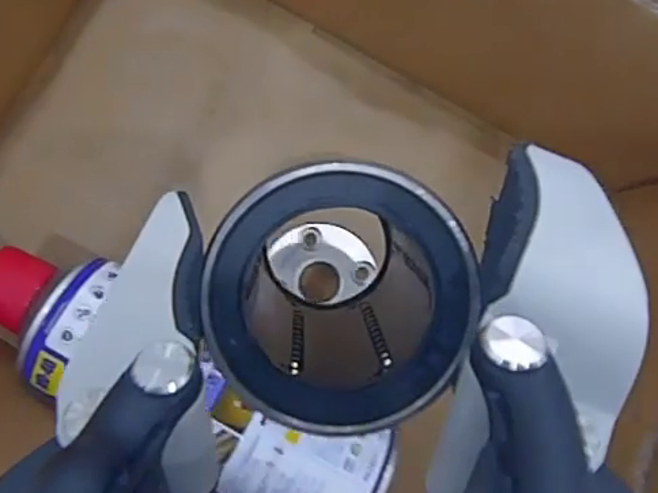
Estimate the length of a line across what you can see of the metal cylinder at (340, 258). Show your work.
Physical size ≈ 4.5 cm
Endpoints: (340, 162), (340, 435)
Apparent size = 435 - 162 = 273 px
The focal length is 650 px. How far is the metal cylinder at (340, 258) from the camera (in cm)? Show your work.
Distance = focal length * physical size / apparent size = 650 * 4.5 / 273 = 10.7 cm
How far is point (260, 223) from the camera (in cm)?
11.2
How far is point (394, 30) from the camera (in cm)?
29.4
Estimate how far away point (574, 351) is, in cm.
8.5
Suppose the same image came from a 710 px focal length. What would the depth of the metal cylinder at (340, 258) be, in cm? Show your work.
Distance = focal length * physical size / apparent size = 710 * 4.5 / 273 = 11.7 cm
